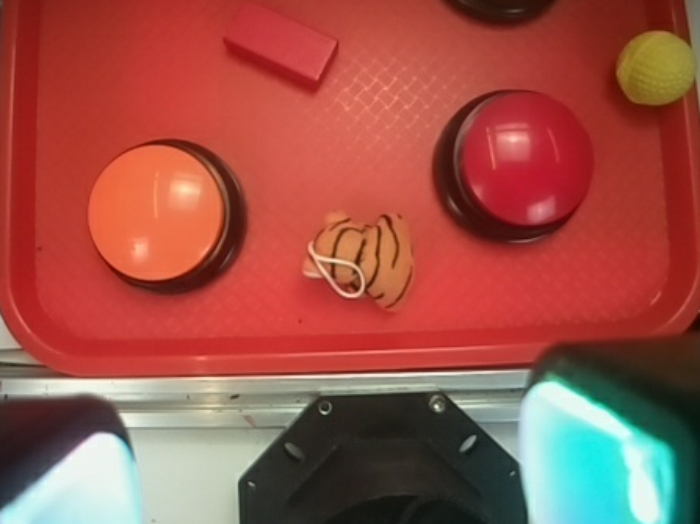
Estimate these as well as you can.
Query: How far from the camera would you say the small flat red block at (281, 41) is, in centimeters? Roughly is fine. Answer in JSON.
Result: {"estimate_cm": 28}
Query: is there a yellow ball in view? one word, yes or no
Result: Yes
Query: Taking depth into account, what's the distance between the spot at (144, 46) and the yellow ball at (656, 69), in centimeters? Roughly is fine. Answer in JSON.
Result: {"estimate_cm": 29}
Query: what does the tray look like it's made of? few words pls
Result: Textured molded plastic
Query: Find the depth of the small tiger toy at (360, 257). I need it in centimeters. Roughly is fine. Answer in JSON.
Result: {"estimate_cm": 27}
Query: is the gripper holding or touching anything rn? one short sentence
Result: The gripper isn't holding or touching anything.
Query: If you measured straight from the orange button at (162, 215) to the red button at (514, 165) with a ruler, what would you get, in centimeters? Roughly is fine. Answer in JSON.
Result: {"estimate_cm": 18}
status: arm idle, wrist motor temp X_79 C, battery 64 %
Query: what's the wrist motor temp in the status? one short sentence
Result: The wrist motor temp is X_79 C.
